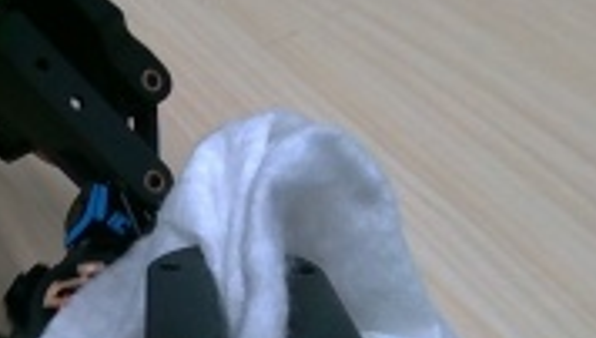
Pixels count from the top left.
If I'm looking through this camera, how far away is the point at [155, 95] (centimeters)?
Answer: 16.4
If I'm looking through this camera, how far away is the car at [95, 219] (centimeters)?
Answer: 15.0
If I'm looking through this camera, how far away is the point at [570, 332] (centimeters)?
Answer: 21.6
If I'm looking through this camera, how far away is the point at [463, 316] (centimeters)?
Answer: 21.5
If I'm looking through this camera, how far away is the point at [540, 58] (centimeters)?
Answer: 31.0
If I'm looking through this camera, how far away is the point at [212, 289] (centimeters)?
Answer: 8.1
